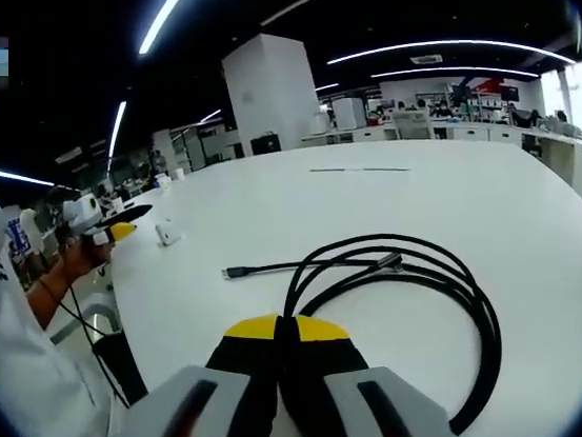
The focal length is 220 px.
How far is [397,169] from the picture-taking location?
49.5cm

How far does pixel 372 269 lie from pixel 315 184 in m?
0.350

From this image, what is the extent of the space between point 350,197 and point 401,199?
9.2cm

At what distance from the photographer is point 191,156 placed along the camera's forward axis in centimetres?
570.5

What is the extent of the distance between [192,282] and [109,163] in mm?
6578

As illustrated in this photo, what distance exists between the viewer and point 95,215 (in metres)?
0.306

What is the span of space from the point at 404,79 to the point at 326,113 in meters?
4.512

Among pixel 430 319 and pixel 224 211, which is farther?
pixel 224 211

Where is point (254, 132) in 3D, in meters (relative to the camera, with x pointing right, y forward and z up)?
(-0.607, 3.477, 1.441)

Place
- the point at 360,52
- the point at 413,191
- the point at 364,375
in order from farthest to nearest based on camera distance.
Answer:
1. the point at 360,52
2. the point at 413,191
3. the point at 364,375

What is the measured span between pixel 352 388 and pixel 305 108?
382.8 cm

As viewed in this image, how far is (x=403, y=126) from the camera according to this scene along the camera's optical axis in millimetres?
1827

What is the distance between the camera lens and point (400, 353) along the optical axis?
0.360 ft

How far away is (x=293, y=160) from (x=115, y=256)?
31.70 inches

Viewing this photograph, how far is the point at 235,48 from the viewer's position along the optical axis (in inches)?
118.27

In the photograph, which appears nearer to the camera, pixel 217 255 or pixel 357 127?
pixel 217 255

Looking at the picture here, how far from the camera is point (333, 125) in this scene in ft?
9.927

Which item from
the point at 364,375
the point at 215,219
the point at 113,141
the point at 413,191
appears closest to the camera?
the point at 364,375

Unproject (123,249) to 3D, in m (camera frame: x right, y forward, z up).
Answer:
(-0.391, 0.410, -0.071)

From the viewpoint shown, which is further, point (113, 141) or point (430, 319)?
point (113, 141)

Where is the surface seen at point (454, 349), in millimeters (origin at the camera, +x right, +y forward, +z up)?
(105, 95, -83)

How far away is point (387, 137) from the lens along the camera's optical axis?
2213 millimetres

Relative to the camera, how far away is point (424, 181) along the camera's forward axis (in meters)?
0.379
